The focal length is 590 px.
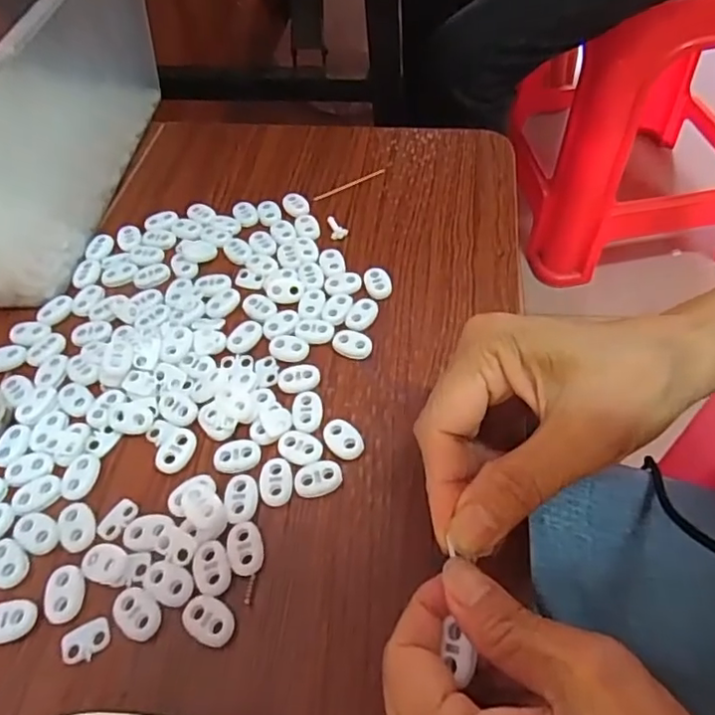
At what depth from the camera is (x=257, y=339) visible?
0.340 m

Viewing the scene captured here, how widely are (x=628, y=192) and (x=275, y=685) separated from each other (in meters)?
1.256

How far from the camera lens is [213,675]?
0.254m

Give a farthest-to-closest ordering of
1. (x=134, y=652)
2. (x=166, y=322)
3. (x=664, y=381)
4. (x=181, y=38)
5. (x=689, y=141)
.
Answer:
(x=181, y=38)
(x=689, y=141)
(x=166, y=322)
(x=134, y=652)
(x=664, y=381)

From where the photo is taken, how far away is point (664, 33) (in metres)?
0.710

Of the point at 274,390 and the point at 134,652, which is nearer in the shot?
the point at 134,652

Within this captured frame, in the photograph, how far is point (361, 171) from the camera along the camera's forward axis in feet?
1.375

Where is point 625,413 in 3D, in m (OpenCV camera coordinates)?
(0.095, 0.019, 0.207)

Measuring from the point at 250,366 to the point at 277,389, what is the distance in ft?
0.069

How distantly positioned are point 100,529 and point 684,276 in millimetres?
1015

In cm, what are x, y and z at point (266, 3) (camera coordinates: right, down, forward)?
(-27.3, -105.1, 163.5)

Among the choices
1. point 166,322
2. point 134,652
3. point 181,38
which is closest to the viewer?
point 134,652

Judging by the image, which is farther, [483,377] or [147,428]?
[147,428]

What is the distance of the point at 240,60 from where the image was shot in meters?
1.840

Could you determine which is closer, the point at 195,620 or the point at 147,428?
the point at 195,620

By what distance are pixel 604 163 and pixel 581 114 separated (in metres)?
0.088

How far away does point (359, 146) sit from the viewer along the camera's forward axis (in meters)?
0.434

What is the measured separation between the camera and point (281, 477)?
292 mm

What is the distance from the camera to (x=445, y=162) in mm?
425

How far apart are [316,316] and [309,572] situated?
13.7 cm

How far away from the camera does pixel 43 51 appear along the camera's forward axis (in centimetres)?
47.6

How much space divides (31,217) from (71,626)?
251mm

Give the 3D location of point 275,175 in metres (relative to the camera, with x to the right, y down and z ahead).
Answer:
(-0.060, -0.135, 0.423)
